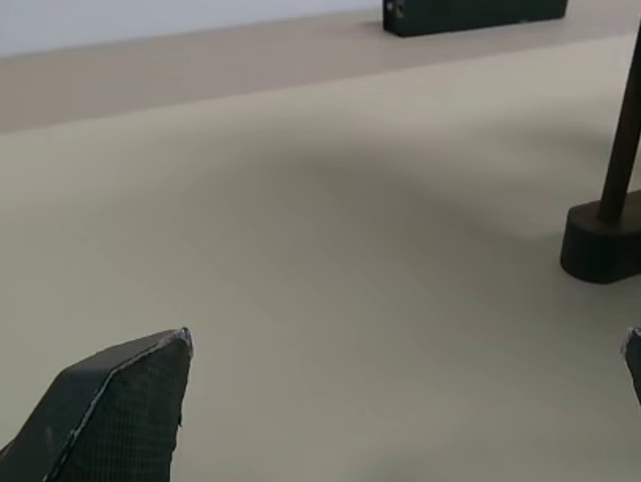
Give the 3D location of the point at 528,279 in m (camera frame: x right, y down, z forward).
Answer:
(0.073, 0.014, 0.214)

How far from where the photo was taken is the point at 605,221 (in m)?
0.210

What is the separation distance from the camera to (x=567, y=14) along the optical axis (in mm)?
620

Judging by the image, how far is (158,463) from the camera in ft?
0.281

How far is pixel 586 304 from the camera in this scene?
20.1 centimetres

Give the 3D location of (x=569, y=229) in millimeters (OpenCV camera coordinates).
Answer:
(87, -4, 213)

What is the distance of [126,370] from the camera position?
78 millimetres

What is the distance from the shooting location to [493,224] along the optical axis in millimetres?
248

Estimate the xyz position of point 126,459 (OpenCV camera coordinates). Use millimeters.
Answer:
(-24, 27, 74)

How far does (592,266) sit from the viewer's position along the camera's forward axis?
20.9cm

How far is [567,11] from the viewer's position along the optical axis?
0.633 metres

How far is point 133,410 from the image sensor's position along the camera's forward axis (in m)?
0.078
